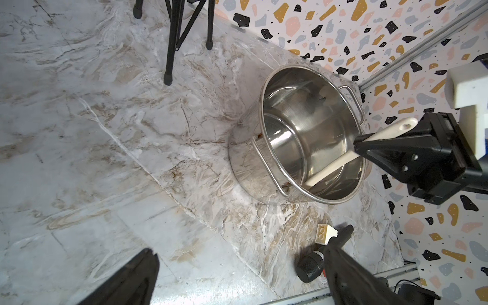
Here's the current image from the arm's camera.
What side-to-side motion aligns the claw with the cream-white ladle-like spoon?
20.1 cm right to line up with the cream-white ladle-like spoon.
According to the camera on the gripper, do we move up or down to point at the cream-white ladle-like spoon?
It's up.
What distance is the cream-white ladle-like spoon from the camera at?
The cream-white ladle-like spoon sits about 20.6 cm away.
